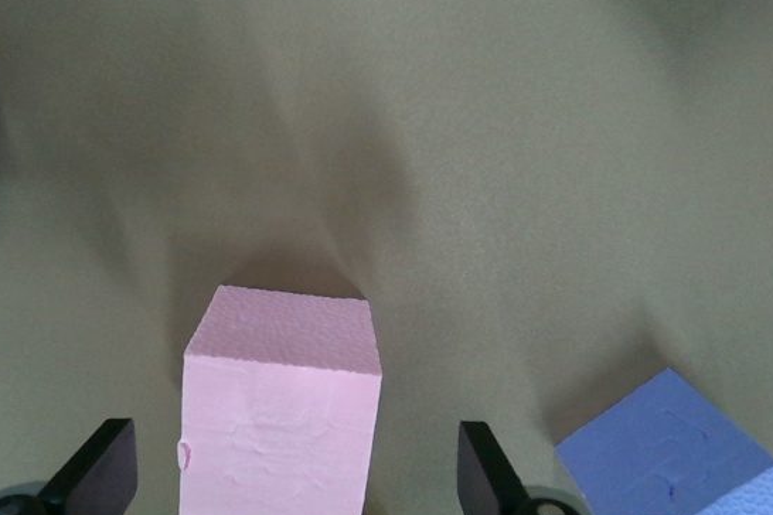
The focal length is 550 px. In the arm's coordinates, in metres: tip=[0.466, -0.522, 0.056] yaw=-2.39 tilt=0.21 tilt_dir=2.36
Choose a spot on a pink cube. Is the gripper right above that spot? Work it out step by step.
Pink cube: pixel (281, 416)
Going straight down, the gripper lands at: (297, 450)
Offset right in the image ≈ -0.005 m
Offset up in the image ≈ 0.013 m
Image right, in the arm's axes = (cos(yaw), sin(yaw)) = (cos(-2.39), sin(-2.39)) = (-0.731, -0.683)
Image up, in the arm's axes = (-sin(yaw), cos(yaw)) = (0.683, -0.731)
Move = offset right * image right + offset up * image up = -0.005 * (-0.731, -0.683) + 0.013 * (0.683, -0.731) = (0.013, -0.006) m
Goal = tip + move = (0.466, -0.522) + (0.013, -0.006) = (0.479, -0.528) m
Length of the move = sqrt(0.013^2 + (-0.006)^2) = 0.014 m
Lined up (within 0.02 m)? 0.014 < 0.02, so yes
